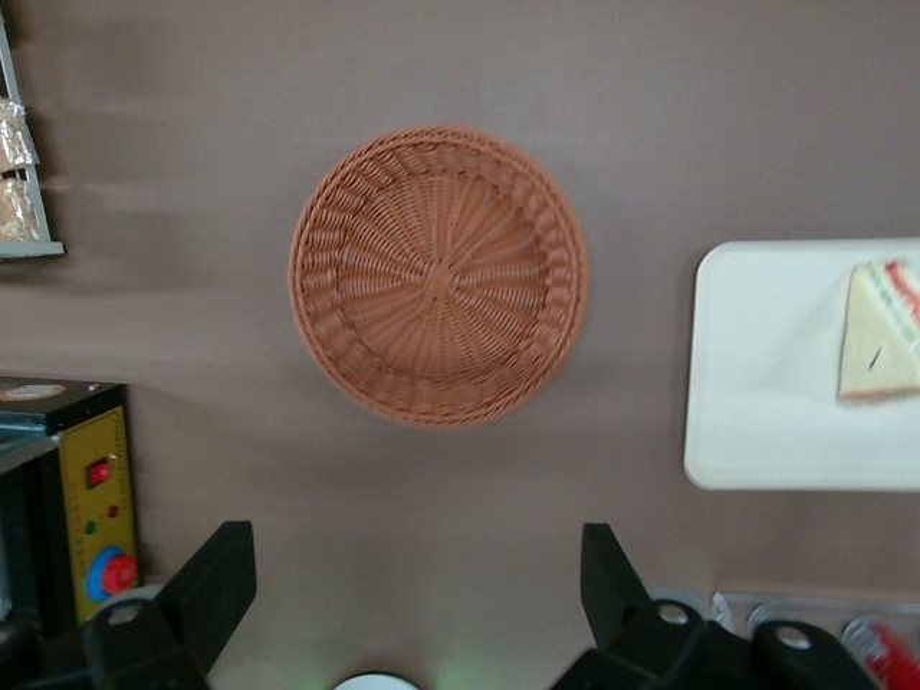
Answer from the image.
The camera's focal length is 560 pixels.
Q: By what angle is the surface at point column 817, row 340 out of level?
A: 0°
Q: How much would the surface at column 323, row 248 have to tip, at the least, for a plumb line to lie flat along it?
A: 37°
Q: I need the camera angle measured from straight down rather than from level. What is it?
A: 11°
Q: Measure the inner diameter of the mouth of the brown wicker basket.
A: 27.5 centimeters
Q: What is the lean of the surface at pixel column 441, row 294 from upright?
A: 89°
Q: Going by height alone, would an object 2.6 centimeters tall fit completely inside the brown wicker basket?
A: Yes
